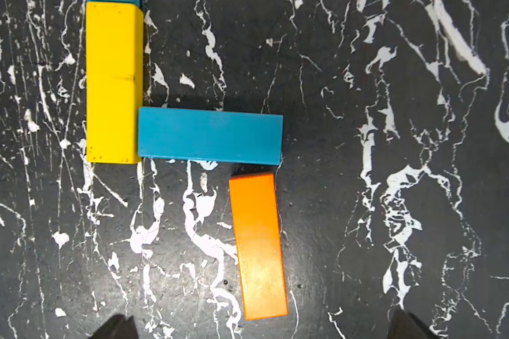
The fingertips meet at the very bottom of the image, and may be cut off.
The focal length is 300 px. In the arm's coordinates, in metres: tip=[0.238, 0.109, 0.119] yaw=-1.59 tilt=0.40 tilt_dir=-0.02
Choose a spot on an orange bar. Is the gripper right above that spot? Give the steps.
Orange bar: at (259, 247)
Going straight down, the gripper lands at: (265, 233)
Offset right in the image: about -0.004 m
Offset up in the image: about -0.009 m
Image right, in the arm's axes = (cos(yaw), sin(yaw)) = (cos(-1.59), sin(-1.59)) = (-0.019, -1.000)
Image up, in the arm's axes = (-sin(yaw), cos(yaw)) = (1.000, -0.019)
Move = offset right * image right + offset up * image up = -0.004 * (-0.019, -1.000) + (-0.009) * (1.000, -0.019) = (-0.009, 0.004) m
Goal = tip + move = (0.238, 0.109) + (-0.009, 0.004) = (0.229, 0.113) m
Distance to move = sqrt((-0.009)^2 + 0.004^2) = 0.010 m
Lined up (within 0.02 m)? 0.010 < 0.02, so yes
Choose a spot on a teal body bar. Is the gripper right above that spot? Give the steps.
Teal body bar: at (211, 137)
Going straight down, the gripper lands at: (265, 233)
Offset right in the image: about -0.034 m
Offset up in the image: about 0.057 m
Image right, in the arm's axes = (cos(yaw), sin(yaw)) = (cos(-1.59), sin(-1.59)) = (-0.019, -1.000)
Image up, in the arm's axes = (-sin(yaw), cos(yaw)) = (1.000, -0.019)
Move = offset right * image right + offset up * image up = -0.034 * (-0.019, -1.000) + 0.057 * (1.000, -0.019) = (0.058, 0.033) m
Goal = tip + move = (0.238, 0.109) + (0.058, 0.033) = (0.296, 0.142) m
Distance to move = sqrt(0.058^2 + 0.033^2) = 0.067 m
Lined up (within 0.02 m)? 0.067 >= 0.02, so no
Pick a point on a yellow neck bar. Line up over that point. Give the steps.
Yellow neck bar: at (114, 82)
Going straight down, the gripper lands at: (265, 233)
Offset right in the image: about -0.094 m
Offset up in the image: about 0.089 m
Image right, in the arm's axes = (cos(yaw), sin(yaw)) = (cos(-1.59), sin(-1.59)) = (-0.019, -1.000)
Image up, in the arm's axes = (-sin(yaw), cos(yaw)) = (1.000, -0.019)
Move = offset right * image right + offset up * image up = -0.094 * (-0.019, -1.000) + 0.089 * (1.000, -0.019) = (0.091, 0.092) m
Goal = tip + move = (0.238, 0.109) + (0.091, 0.092) = (0.329, 0.201) m
Distance to move = sqrt(0.091^2 + 0.092^2) = 0.129 m
Lined up to begin with (within 0.02 m)? 0.129 >= 0.02, so no
